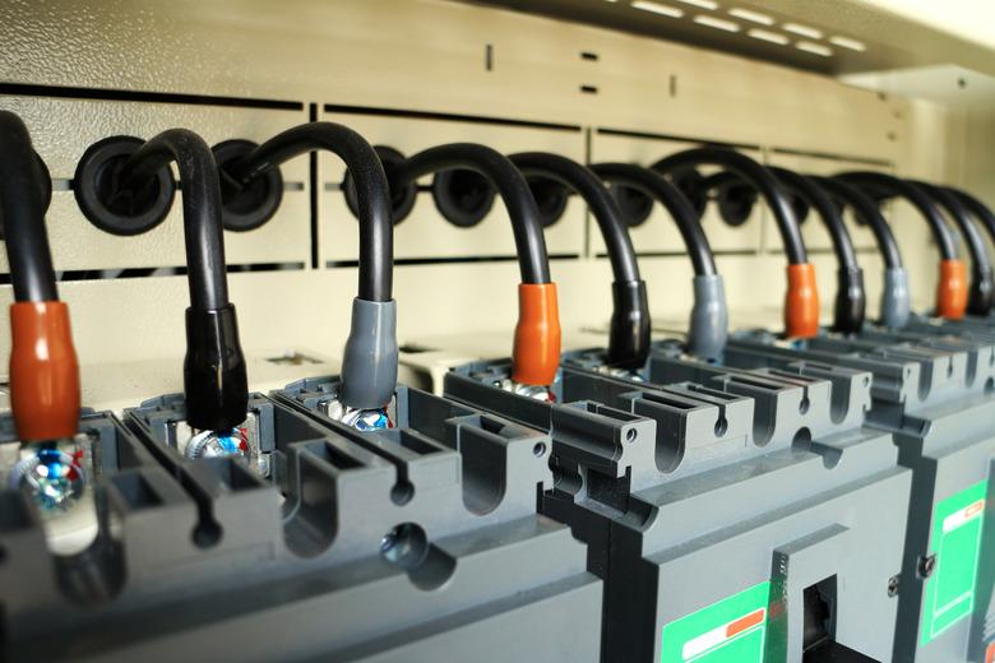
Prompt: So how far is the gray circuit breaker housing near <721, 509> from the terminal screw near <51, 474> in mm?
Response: approx 166 mm

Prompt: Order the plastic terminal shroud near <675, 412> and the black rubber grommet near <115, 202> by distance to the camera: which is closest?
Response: The plastic terminal shroud is closest.

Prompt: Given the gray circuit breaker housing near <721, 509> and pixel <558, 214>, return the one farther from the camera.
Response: It would be pixel <558, 214>.

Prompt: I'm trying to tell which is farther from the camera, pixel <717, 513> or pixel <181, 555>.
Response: Looks like pixel <717, 513>.

